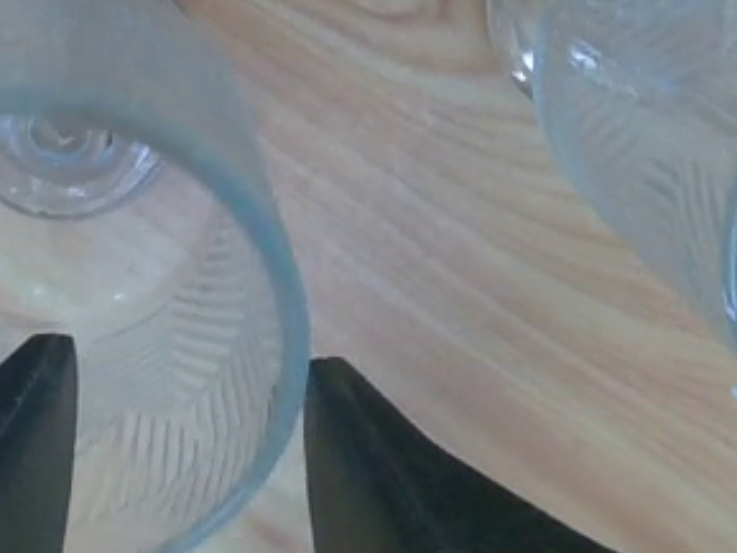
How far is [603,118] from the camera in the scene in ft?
0.546

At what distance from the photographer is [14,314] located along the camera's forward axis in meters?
0.236

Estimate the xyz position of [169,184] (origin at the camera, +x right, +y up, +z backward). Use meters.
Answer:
(-0.043, 0.019, -0.230)

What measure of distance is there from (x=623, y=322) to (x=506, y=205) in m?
0.045

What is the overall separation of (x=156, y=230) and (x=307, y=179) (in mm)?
35

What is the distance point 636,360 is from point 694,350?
0.014 meters

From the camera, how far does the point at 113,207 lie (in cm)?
23.1

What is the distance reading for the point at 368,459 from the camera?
10.3 centimetres

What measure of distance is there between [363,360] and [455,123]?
61 mm

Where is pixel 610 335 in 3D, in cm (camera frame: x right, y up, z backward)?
(5.6, -1.4, -27.5)

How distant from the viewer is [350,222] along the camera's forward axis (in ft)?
0.813

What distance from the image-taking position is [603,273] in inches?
10.50

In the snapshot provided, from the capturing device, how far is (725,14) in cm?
14.1

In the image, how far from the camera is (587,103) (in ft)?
0.567

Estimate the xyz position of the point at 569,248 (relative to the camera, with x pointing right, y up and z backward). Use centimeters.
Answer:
(4.5, 0.7, -26.2)

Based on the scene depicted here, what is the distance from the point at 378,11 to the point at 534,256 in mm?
69

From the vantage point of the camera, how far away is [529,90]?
23.5 cm
